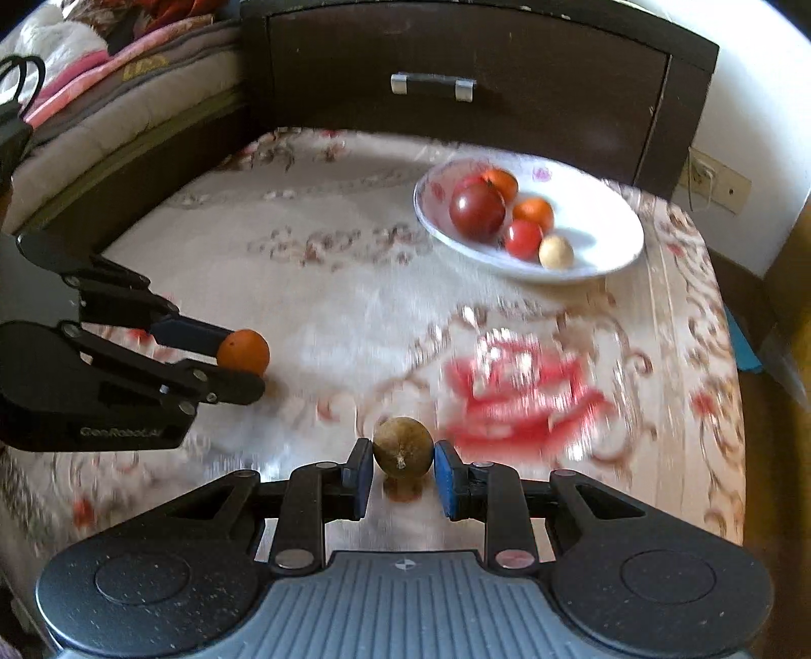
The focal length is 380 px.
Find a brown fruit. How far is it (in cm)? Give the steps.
Location: (404, 444)
Edges: (403, 417), (403, 478)
Span in pixels = 478 − 417 = 61 px
Physical span ≈ 2.3 cm
Distance from the camera = focal length × physical span / span in pixels = 380 × 2.3 / 61 = 14.3 cm
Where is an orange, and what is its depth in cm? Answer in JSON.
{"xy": [243, 351], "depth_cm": 19.0}
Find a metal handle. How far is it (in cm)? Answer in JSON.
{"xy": [404, 83], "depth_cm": 32.0}
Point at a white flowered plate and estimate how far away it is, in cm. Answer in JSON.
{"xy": [603, 232], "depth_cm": 26.9}
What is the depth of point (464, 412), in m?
0.195
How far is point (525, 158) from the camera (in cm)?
31.4
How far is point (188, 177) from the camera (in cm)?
38.6
